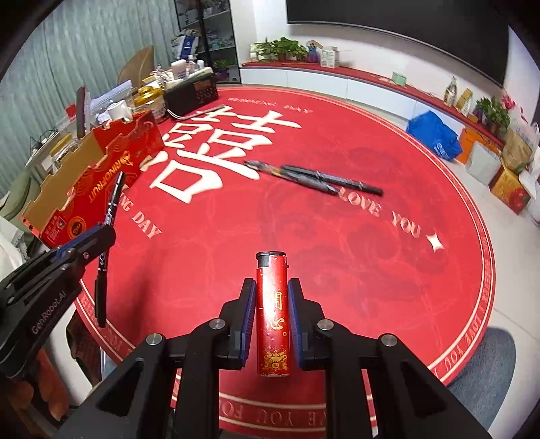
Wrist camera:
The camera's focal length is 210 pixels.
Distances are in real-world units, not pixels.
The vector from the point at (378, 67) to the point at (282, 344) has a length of 198.3 centimetres.
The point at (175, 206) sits 25.4 centimetres from the camera.
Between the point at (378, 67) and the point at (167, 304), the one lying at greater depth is the point at (378, 67).
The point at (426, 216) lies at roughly 21.7 centimetres from the camera.
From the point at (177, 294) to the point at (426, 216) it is 30.7 centimetres.
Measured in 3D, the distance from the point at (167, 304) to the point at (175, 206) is 13.2 centimetres.
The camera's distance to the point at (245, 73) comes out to 162.1 centimetres.
